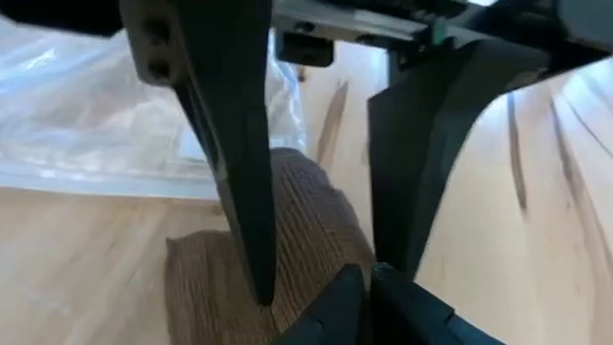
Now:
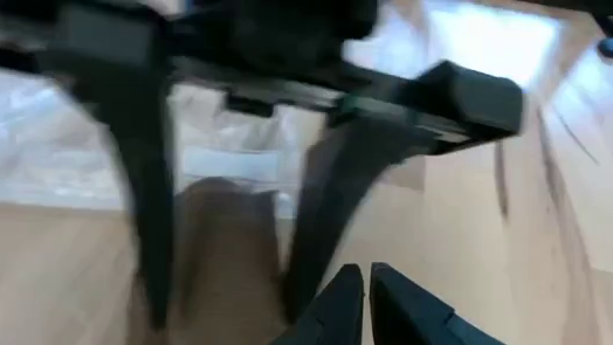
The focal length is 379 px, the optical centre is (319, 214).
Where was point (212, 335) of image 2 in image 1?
[216, 334]
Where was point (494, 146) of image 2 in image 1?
[511, 138]
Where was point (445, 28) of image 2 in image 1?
hidden
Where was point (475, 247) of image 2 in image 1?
[495, 242]
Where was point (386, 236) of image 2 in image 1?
hidden
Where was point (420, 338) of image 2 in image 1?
on the gripper
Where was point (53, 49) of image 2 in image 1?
moved
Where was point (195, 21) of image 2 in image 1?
moved
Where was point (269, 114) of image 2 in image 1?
moved
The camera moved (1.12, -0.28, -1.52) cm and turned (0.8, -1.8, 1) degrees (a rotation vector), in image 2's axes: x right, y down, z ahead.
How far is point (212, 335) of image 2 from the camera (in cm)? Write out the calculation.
In image 1: (216, 334)
Lens distortion: small
With the camera's turn undone = (216, 334) rotated by (-0.8, 1.8, -1) degrees = (230, 341)
Parallax in x = 230 - 212 = 18 px
Pixels from centre = 230 - 319 = -89 px
Depth = (focal length * move right - pixels from centre * move ahead) / parallax = (379 * 1.12 - (-89) * (-1.52)) / 18 = (424.48 - 135.28) / 18 = 289.2 / 18 = 16.1 cm
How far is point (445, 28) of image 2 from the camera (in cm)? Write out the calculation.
In image 1: hidden, so can't triangulate
Estimated depth ≈ 38.0 cm
